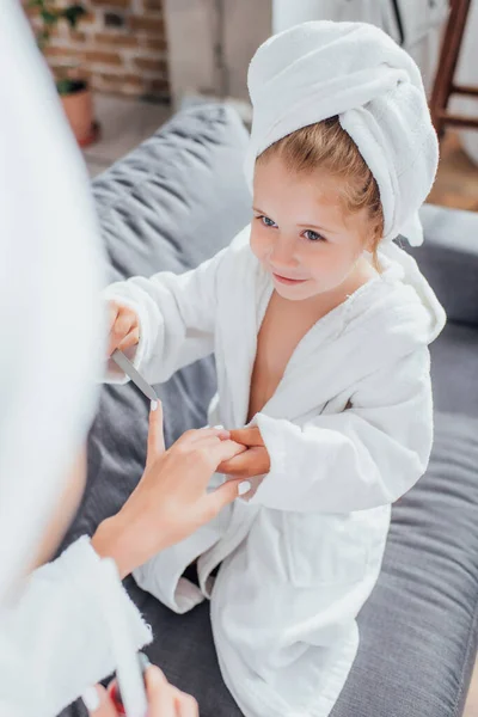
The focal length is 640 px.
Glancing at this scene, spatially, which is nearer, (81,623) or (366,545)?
(81,623)

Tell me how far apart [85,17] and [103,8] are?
0.36 ft

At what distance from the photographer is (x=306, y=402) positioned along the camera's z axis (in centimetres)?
80

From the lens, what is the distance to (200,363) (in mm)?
1109

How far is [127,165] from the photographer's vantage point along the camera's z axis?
3.92ft

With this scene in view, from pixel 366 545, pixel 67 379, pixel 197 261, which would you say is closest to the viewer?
pixel 67 379

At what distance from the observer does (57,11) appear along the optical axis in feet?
7.80

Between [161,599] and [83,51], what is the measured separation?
2631 millimetres

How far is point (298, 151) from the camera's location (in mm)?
659

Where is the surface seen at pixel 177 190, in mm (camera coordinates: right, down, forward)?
(-110, -301, 1141)

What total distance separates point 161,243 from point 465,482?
0.66 m

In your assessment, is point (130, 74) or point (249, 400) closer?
point (249, 400)

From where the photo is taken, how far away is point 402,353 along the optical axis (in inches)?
29.5

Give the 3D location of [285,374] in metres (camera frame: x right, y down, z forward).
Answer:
(0.06, 0.02, 0.84)

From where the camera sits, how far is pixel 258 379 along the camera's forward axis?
894 mm

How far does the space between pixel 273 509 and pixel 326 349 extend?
0.23 meters

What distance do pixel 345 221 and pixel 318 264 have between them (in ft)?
0.18

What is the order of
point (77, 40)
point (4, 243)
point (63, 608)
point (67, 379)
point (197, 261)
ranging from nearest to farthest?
point (4, 243)
point (67, 379)
point (63, 608)
point (197, 261)
point (77, 40)

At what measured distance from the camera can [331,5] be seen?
7.07 feet

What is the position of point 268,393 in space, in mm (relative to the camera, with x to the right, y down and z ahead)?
(41, 49, 885)

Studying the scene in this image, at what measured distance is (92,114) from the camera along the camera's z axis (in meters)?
2.61

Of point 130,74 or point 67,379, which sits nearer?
point 67,379

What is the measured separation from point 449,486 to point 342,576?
34 cm
